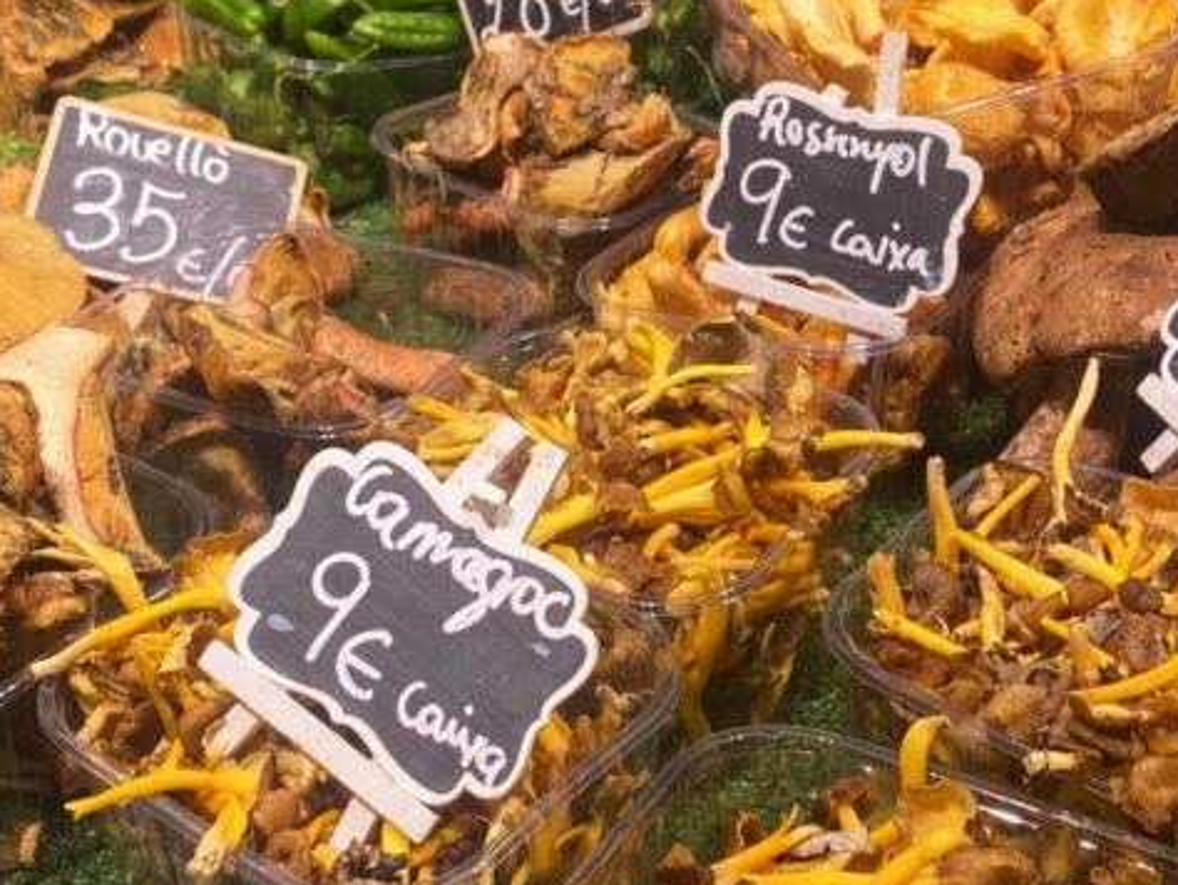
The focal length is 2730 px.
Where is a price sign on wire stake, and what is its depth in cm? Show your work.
Position in the image: (406, 637)
Edges: (277, 520), (528, 754)
Apparent span = √((528 - 277)² + (754 - 520)²) = 343 px
Real span ≈ 9.5 cm
Distance = focal length · real span / apparent span = 2730 · 9.5 / 343 = 75.6 cm
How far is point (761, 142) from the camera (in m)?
0.95
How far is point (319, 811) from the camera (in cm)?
76.3
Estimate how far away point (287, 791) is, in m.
0.76
